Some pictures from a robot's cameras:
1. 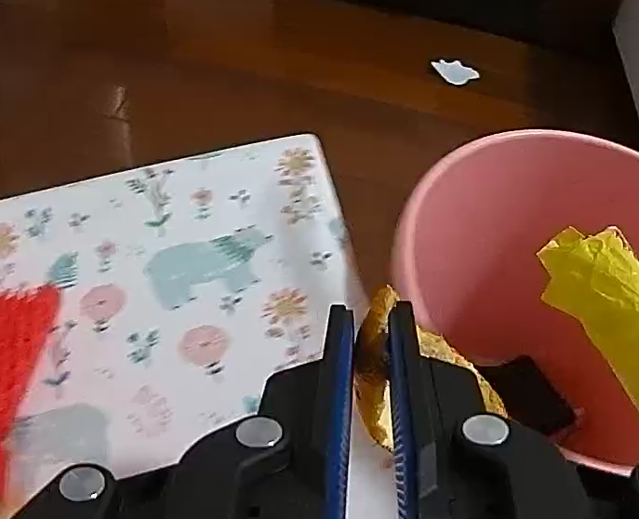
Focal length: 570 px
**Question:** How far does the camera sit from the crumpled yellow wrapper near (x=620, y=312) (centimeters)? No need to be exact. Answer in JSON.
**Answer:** {"answer_cm": 16}

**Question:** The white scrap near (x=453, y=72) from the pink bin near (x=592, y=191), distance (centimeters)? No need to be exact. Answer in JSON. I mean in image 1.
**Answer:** {"answer_cm": 101}

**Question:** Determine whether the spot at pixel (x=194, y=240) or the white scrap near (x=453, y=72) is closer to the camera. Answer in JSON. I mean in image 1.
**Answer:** {"answer": "spot at pixel (x=194, y=240)"}

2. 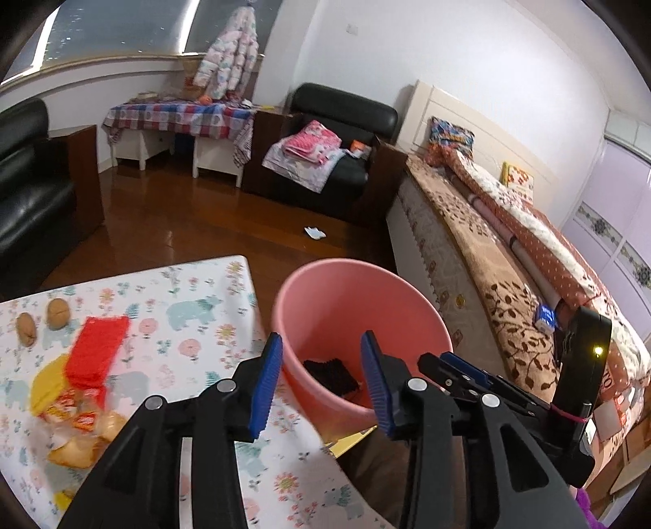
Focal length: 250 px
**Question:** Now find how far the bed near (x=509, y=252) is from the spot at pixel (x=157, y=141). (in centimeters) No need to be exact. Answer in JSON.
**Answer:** {"answer_cm": 233}

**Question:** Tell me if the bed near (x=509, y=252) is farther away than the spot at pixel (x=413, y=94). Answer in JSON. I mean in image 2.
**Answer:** {"answer": false}

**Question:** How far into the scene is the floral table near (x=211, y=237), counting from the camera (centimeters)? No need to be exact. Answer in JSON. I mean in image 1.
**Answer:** {"answer_cm": 30}

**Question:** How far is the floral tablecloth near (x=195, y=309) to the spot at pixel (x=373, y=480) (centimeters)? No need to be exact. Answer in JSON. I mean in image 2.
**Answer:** {"answer_cm": 42}

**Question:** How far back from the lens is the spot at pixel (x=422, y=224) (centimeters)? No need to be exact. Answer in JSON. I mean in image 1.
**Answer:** {"answer_cm": 28}

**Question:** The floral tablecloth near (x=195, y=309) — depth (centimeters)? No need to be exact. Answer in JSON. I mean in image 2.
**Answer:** {"answer_cm": 26}

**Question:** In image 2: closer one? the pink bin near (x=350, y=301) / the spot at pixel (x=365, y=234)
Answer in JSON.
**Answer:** {"answer": "pink bin near (x=350, y=301)"}

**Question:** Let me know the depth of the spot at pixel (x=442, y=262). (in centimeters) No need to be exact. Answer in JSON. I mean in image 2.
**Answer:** {"answer_cm": 76}

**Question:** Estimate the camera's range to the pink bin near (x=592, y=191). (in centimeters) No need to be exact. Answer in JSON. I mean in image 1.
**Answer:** {"answer_cm": 34}

